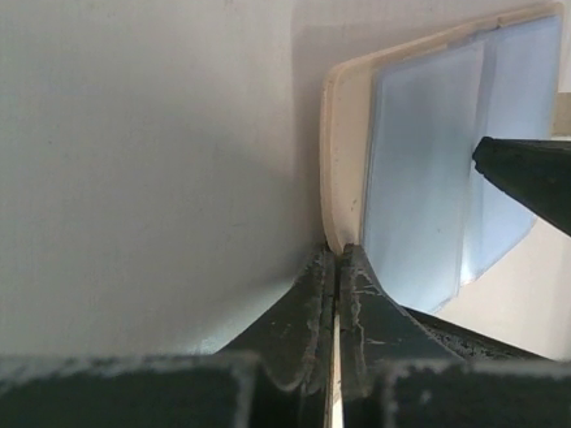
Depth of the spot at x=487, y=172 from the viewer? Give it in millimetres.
188 millimetres.
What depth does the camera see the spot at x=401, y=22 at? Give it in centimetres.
15.2 centimetres.
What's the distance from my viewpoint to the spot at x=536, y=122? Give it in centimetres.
22.1 centimetres.
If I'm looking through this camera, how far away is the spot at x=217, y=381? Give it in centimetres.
3.4 centimetres.
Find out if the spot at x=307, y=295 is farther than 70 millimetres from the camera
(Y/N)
Y.
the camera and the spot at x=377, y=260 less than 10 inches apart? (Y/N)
Y.
